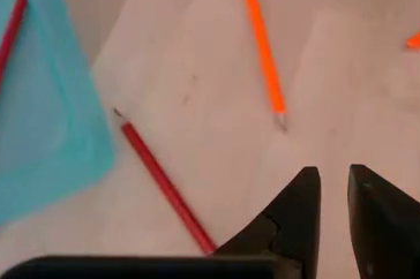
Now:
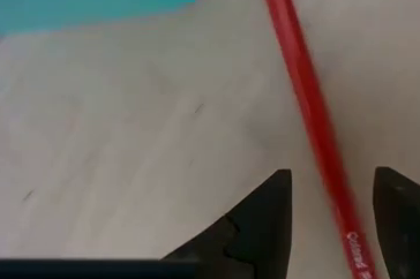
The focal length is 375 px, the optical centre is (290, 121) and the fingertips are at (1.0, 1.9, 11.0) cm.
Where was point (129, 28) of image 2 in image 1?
[72, 197]
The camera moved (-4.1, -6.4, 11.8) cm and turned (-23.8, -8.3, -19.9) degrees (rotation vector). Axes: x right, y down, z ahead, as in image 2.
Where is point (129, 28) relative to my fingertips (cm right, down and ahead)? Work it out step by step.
Match in image 1: (72, 197)
Lens distortion: small
With the camera's turn undone = (72, 197) rotated by (23.8, 8.3, 19.9) degrees = (146, -26)
Disparity in y = -26 - 28 = -54 px
Pixels from centre = -26 - 121 = -147 px
Depth = (focal length * move down - pixels from centre * move ahead) / disparity = (375 * (-6.4) - (-147) * 11.8) / (-54) = (-2400 - (-1734.6)) / (-54) = -665.4 / (-54) = 12.3 cm
Right of the camera = (x - centre x) * depth / focal length = (129 - 290) * 12.3 / 375 = -5.3 cm
Down from the camera = (y - centre y) * depth / focal length = (28 - 121) * 12.3 / 375 = -3.1 cm
Offset = (right, down, depth) - fingertips = (-5.3, -3.1, 12.3) - (1.0, 1.9, 11.0) = (-6.3, -5.0, 1.3) cm
Would the fingertips close on that exact spot? no
